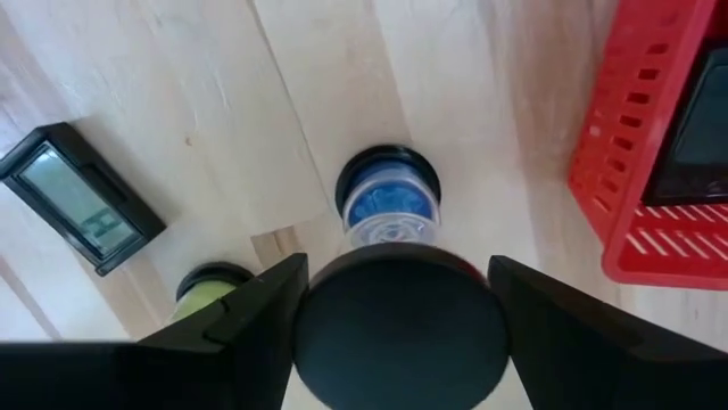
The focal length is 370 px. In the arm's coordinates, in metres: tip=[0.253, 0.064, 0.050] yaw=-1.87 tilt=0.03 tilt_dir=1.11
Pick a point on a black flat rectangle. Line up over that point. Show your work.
Black flat rectangle: pixel (698, 114)
Where the gripper would land: (392, 200)
Offset right in the image ~ 0.102 m
Offset up in the image ~ 0.043 m
Image right, in the arm's axes = (cos(yaw), sin(yaw)) = (cos(-1.87), sin(-1.87)) = (-0.295, -0.956)
Image up, in the arm's axes = (-sin(yaw), cos(yaw)) = (0.956, -0.295)
Move = offset right * image right + offset up * image up = 0.102 * (-0.295, -0.956) + 0.043 * (0.956, -0.295) = (0.011, -0.110) m
New position = tip + move = (0.253, 0.064) + (0.011, -0.110) = (0.264, -0.046) m
Length of the move = sqrt(0.011**2 + (-0.110)**2) = 0.111 m
Lined up to begin with (within 0.02 m)? 0.111 >= 0.02, so no
